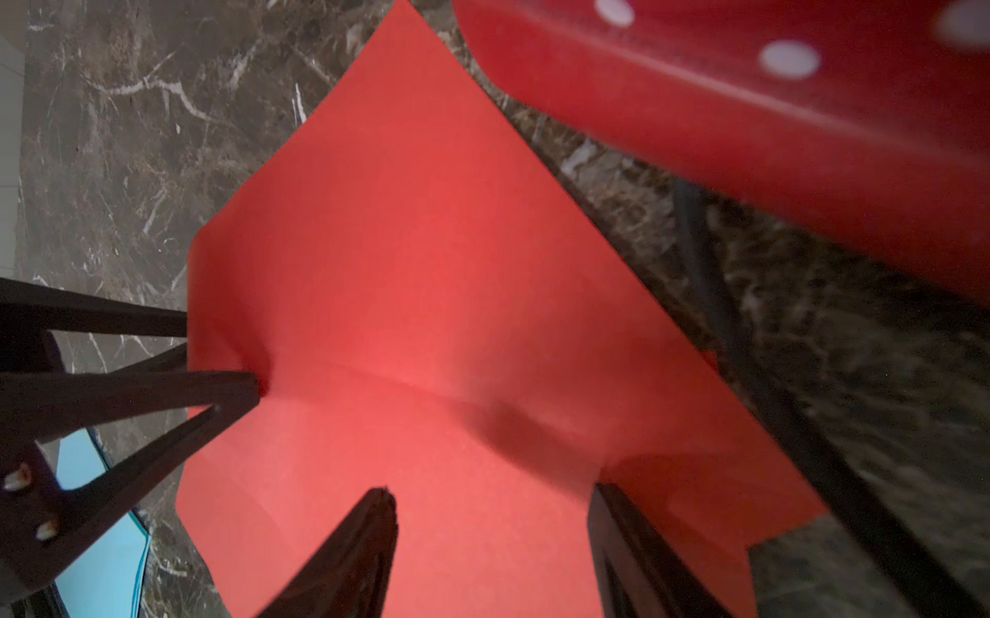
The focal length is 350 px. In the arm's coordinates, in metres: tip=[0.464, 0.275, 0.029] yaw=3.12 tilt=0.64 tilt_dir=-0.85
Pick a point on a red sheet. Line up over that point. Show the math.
Red sheet: at (472, 363)
Where the gripper would land: (516, 480)
Gap right in the image ≈ -0.016 m
Gap up in the image ≈ 0.033 m
Image right, in the arm's axes = (cos(yaw), sin(yaw)) = (cos(3.12), sin(3.12)) = (-1.000, 0.022)
Image up, in the arm's axes = (-sin(yaw), cos(yaw)) = (-0.022, -1.000)
Move = gap right × image right + gap up × image up = -0.016 × (-1.000, 0.022) + 0.033 × (-0.022, -1.000) = (0.015, -0.033) m
Target = tip + move = (0.464, 0.275) + (0.015, -0.033) = (0.479, 0.242) m
Length of the move = √(0.015² + (-0.033)²) = 0.036 m
Lined up before the move (within 0.02 m)? 0.036 ≥ 0.02, so no
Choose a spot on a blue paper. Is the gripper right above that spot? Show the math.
Blue paper: at (98, 584)
Where the gripper would land: (516, 480)
Gap right in the image ≈ -0.382 m
Gap up in the image ≈ -0.171 m
Image right, in the arm's axes = (cos(yaw), sin(yaw)) = (cos(3.12), sin(3.12)) = (-1.000, 0.022)
Image up, in the arm's axes = (-sin(yaw), cos(yaw)) = (-0.022, -1.000)
Move = gap right × image right + gap up × image up = -0.382 × (-1.000, 0.022) + (-0.171) × (-0.022, -1.000) = (0.386, 0.163) m
Target = tip + move = (0.464, 0.275) + (0.386, 0.163) = (0.850, 0.438) m
Length of the move = √(0.386² + 0.163²) = 0.419 m
Lined up (within 0.02 m)? 0.419 ≥ 0.02, so no
